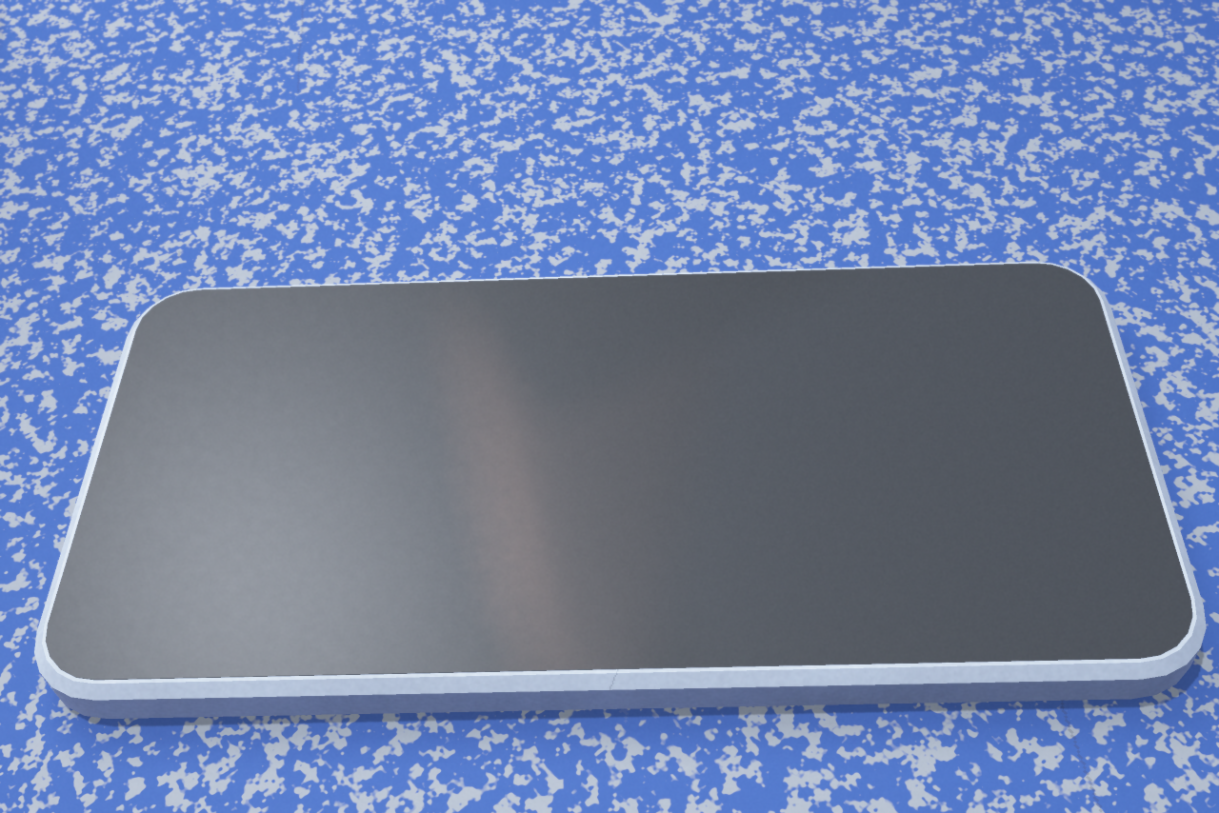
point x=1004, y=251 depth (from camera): 22.8 centimetres
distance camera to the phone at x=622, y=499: 19.0 centimetres
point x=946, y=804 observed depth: 16.8 centimetres
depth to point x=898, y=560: 18.1 centimetres
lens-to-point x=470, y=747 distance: 17.6 centimetres
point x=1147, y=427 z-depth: 19.5 centimetres
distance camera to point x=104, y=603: 18.3 centimetres
